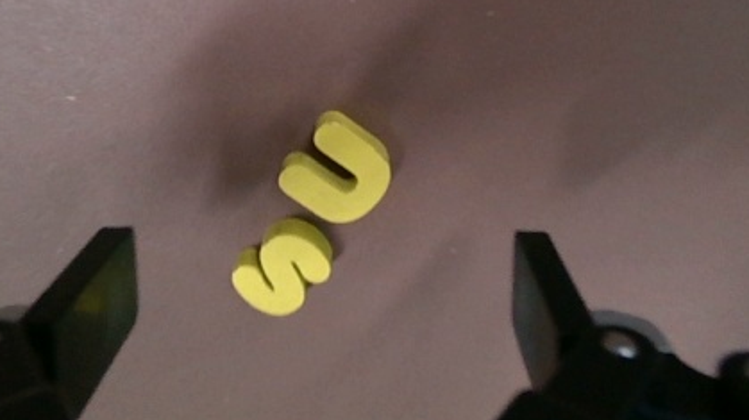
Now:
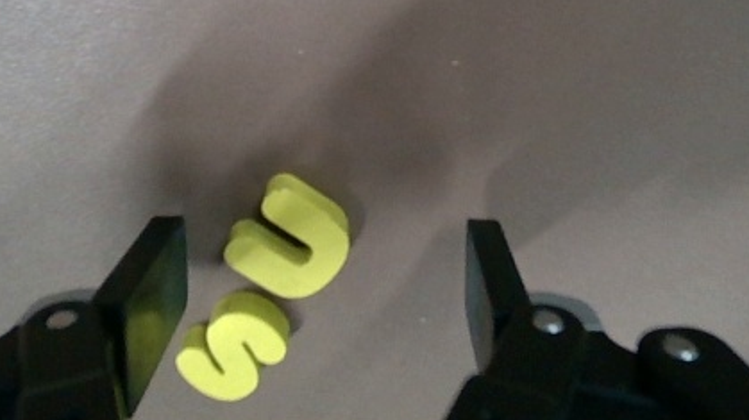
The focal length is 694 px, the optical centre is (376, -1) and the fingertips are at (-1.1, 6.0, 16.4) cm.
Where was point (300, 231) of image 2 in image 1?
[347, 161]
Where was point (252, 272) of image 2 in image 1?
[303, 198]
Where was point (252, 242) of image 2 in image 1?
[303, 170]
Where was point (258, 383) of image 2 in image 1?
[304, 300]
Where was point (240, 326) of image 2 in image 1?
[289, 247]
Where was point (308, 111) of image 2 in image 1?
[356, 54]
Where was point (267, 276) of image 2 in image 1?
[315, 201]
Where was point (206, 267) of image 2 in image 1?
[260, 193]
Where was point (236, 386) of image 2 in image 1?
[285, 302]
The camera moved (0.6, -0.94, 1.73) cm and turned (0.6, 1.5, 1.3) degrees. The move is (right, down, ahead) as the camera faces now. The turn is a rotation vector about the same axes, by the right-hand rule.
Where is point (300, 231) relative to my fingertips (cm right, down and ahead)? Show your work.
Match in image 1: (347, 161)
Lens distortion: small
Corrected for the turn = (347, 161) rotated by (-0.6, -1.5, -1.3) degrees = (332, 170)
Disparity in y = 170 − 231 = -61 px
Pixels from centre = 170 − (-1) = 171 px
Depth = (focal length × move down − pixels from centre × move ahead) ÷ disparity = (694 × (-0.94) − 171 × 1.73) ÷ (-61) = (-652.36 − 295.83) ÷ (-61) = -948.19 ÷ (-61) = 15.5 cm
Right of the camera = (x − centre x) × depth ÷ focal length = (300 − 376) × 15.5 ÷ 694 = -1.7 cm
Down from the camera = (y − centre y) × depth ÷ focal length = (231 − (-1)) × 15.5 ÷ 694 = 5.2 cm
From the fingertips = (right, down, depth) − fingertips = (-1.7, 5.2, 15.5) − (-1.1, 6.0, 16.4) = (-0.6, -0.8, -0.9) cm
Would the fingertips close on that exact spot? yes
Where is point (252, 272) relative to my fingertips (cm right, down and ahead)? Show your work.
Match in image 1: (303, 198)
Lens distortion: small
Corrected for the turn = (303, 198) rotated by (-0.6, -1.5, -1.3) degrees = (289, 208)
Disparity in y = 208 − 272 = -64 px
Pixels from centre = 208 − (-1) = 209 px
Depth = (focal length × move down − pixels from centre × move ahead) ÷ disparity = (694 × (-0.94) − 209 × 1.73) ÷ (-64) = (-652.36 − 361.57) ÷ (-64) = -1013.93 ÷ (-64) = 15.8 cm
Right of the camera = (x − centre x) × depth ÷ focal length = (252 − 376) × 15.8 ÷ 694 = -2.8 cm
Down from the camera = (y − centre y) × depth ÷ focal length = (272 − (-1)) × 15.8 ÷ 694 = 6.2 cm
From the fingertips = (right, down, depth) − fingertips = (-2.8, 6.2, 15.8) − (-1.1, 6.0, 16.4) = (-1.7, 0.2, -0.6) cm
Would the fingertips close on that exact spot? yes
